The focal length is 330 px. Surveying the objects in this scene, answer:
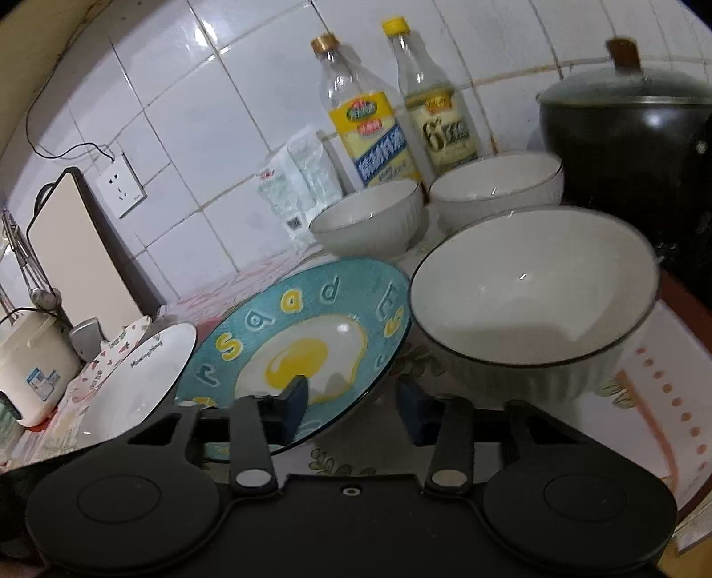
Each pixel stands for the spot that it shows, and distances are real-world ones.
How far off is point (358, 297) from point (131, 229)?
494mm

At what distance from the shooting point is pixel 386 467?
0.150 m

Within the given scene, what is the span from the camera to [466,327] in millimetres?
182

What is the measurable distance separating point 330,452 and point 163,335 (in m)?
0.292

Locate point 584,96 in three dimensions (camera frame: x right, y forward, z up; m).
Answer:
(0.207, 0.193, 0.189)

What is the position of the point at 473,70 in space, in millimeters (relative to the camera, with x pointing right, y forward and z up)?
(168, 347, 329)

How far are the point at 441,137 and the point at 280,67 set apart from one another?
0.240m

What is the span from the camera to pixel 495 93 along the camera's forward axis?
362 mm

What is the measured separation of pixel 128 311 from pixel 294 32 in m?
0.553

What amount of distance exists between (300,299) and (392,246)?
98mm

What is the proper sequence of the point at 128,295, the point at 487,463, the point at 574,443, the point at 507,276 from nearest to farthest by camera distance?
the point at 574,443
the point at 487,463
the point at 507,276
the point at 128,295

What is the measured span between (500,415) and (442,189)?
248 mm

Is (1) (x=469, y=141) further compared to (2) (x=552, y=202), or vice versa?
(1) (x=469, y=141)

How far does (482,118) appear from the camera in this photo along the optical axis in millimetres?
387

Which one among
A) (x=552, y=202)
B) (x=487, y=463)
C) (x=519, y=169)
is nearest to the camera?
(x=487, y=463)

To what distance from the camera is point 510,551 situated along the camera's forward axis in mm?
37

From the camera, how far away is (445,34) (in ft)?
1.051

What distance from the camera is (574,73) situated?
1.041 feet

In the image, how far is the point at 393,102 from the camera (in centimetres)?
37.4

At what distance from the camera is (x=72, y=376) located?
57.7cm

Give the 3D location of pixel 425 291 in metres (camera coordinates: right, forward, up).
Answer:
(0.037, 0.160, 0.008)

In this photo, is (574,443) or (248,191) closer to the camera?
(574,443)

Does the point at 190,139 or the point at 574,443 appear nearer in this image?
the point at 574,443
